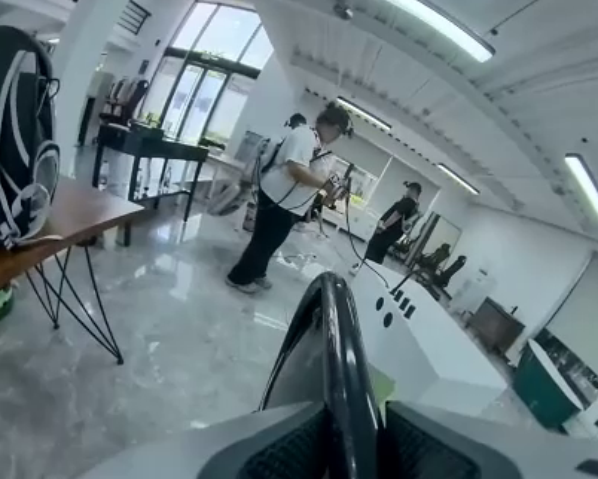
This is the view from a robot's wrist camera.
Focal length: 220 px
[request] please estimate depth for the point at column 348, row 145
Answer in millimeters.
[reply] Depth: 5072 millimeters.
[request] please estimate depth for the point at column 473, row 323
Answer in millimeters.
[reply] Depth: 3135 millimeters.
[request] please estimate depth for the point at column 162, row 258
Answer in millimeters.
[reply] Depth: 1866 millimeters.
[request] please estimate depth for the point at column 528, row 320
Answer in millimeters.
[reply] Depth: 2439 millimeters.
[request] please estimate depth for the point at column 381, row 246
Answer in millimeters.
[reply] Depth: 3184 millimeters.
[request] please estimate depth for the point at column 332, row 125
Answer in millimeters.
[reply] Depth: 1632 millimeters.
